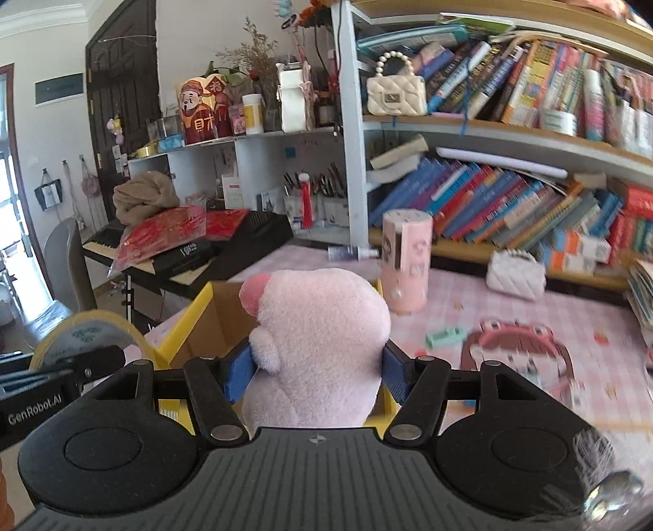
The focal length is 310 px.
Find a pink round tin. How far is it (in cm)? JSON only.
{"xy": [405, 261], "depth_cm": 46.1}
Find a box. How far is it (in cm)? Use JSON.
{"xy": [203, 310], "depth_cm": 38.3}
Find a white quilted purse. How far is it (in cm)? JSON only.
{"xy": [516, 275], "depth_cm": 48.3}
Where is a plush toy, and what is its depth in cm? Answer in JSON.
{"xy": [322, 339], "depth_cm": 11.5}
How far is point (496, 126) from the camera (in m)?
0.463
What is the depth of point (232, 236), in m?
0.771
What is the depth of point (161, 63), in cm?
114.7
